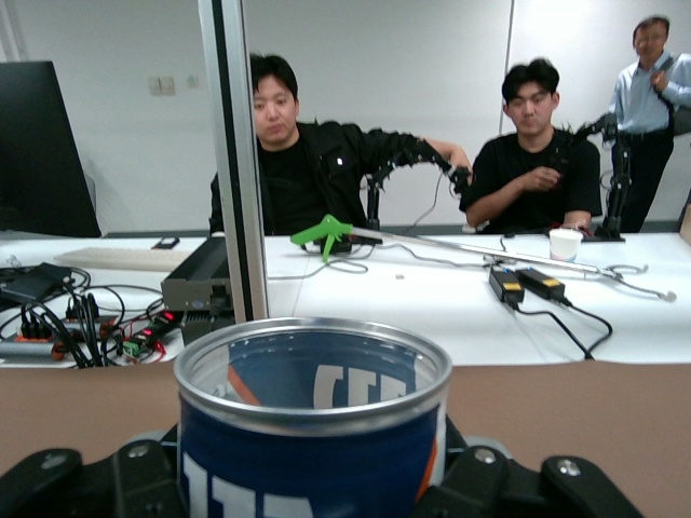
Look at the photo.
Right now, the vertical metal post @ (221,18) is 42.0 centimetres from the gripper tips.
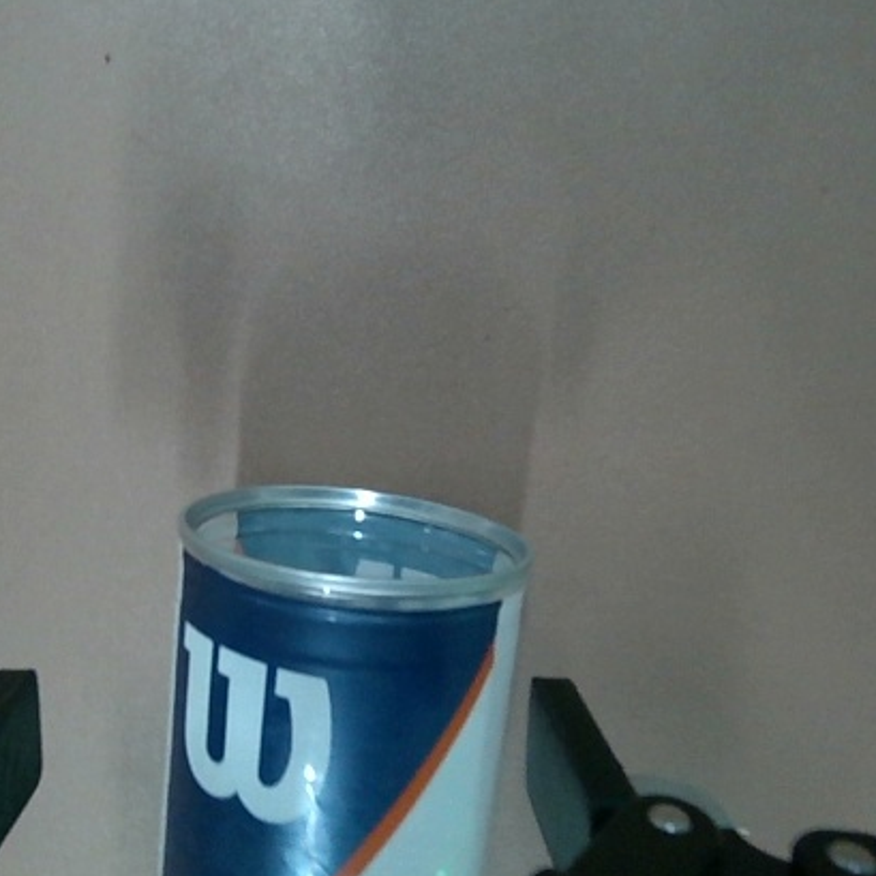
Right now, the can @ (352,615) is 3.6 centimetres from the gripper tips.
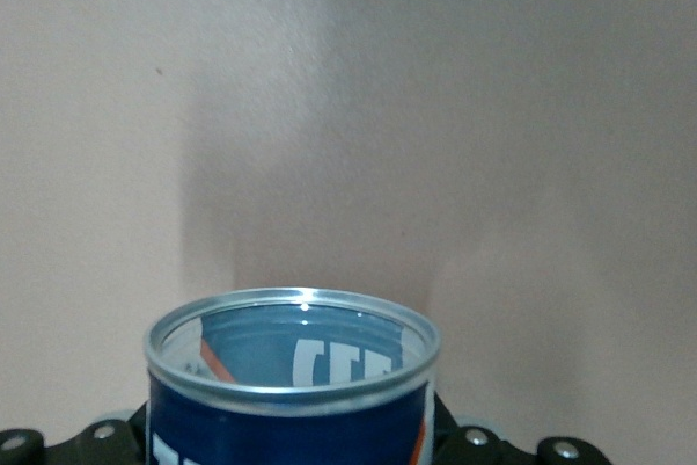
Right now, the can @ (292,394) is 8.8 centimetres from the gripper tips.
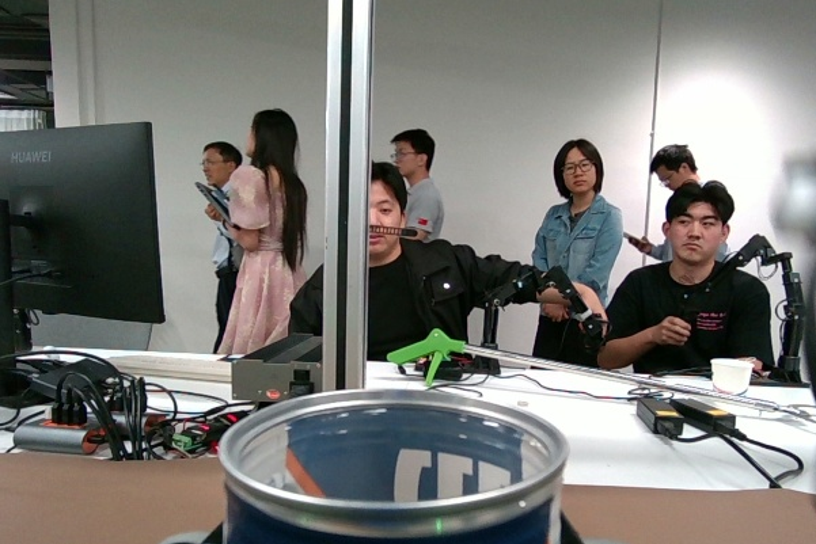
Right now, the vertical metal post @ (340,206) is 41.2 centimetres from the gripper tips.
